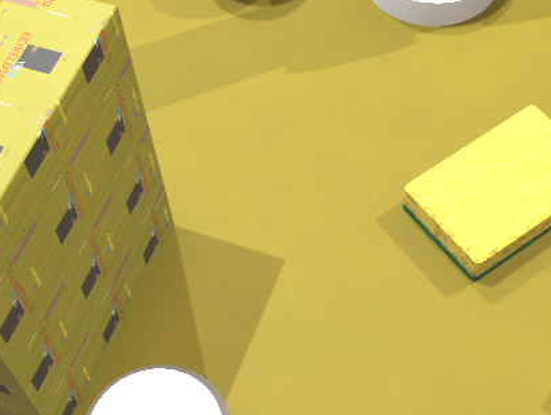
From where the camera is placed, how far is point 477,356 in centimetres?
60.8

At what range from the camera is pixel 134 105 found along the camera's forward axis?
0.554 meters

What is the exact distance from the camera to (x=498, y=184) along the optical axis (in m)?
0.645

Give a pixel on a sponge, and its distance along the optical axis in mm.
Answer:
(503, 191), 642 mm

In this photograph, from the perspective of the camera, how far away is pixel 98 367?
60.8 centimetres

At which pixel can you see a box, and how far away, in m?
(22, 214), 0.464 m
